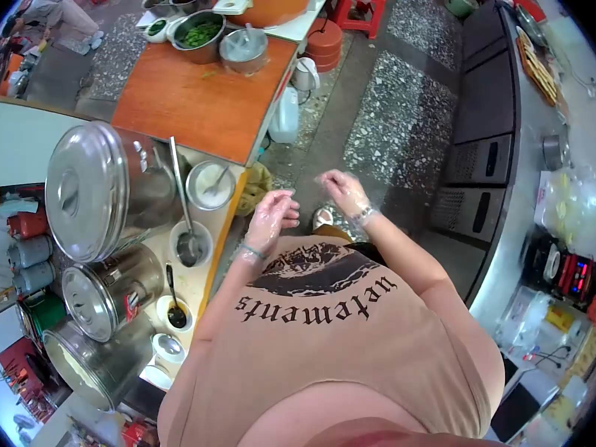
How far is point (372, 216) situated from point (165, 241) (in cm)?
76.8

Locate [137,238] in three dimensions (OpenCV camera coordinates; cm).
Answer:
(-46.1, 4.1, 54.1)

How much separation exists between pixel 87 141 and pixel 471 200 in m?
1.491

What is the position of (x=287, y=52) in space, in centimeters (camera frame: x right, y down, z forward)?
(-2.8, -55.9, 59.4)

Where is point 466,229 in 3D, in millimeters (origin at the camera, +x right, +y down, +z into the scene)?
(823, 26, 895)

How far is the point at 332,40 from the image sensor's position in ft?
3.614

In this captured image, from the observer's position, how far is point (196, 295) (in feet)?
2.704

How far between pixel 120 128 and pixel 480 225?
1.516m

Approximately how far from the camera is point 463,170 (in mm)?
1039

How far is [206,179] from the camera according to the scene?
0.749 meters

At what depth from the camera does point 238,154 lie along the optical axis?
2.073 ft

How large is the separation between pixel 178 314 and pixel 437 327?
93.7cm

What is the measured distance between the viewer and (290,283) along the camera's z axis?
28.9 centimetres

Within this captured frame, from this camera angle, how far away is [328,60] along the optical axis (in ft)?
3.950

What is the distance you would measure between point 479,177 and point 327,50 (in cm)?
116.8

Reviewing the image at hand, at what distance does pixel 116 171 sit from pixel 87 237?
0.180 metres

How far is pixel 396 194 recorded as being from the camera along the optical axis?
4.665 ft

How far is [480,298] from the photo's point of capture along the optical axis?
70.1 centimetres

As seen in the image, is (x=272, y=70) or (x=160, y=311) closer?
(x=272, y=70)
